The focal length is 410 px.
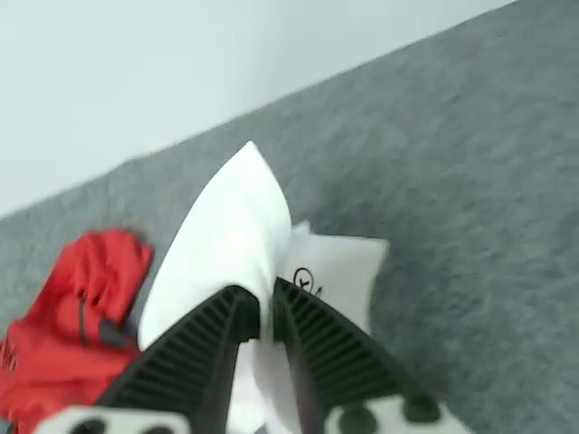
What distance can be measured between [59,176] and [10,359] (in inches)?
8.12

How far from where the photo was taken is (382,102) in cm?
42.7

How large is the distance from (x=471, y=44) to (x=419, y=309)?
0.954 ft

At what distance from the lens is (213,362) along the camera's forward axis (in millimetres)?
95

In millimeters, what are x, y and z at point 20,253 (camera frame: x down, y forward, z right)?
(39, 444, -290)

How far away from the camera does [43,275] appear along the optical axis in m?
0.424

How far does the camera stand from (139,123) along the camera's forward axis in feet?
1.444

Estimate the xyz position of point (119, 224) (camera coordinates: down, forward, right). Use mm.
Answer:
(7, 430, -177)

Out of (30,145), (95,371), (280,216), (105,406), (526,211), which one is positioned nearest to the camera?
(105,406)

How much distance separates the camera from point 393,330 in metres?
0.325

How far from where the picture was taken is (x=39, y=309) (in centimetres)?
36.3

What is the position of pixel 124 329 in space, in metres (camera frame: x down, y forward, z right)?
(0.100, 0.366, -0.146)

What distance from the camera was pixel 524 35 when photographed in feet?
1.388

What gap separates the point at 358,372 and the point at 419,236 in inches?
11.21

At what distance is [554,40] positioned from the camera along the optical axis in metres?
0.413

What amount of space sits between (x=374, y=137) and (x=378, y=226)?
0.098 metres

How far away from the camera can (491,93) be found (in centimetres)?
40.2

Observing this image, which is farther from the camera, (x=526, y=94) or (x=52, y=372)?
(x=526, y=94)

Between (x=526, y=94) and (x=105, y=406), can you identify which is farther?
(x=526, y=94)

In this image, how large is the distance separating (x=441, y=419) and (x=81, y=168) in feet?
1.563

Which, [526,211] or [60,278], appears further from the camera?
[60,278]

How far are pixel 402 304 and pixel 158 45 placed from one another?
31.3 centimetres

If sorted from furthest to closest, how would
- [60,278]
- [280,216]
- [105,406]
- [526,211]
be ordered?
[60,278]
[526,211]
[280,216]
[105,406]
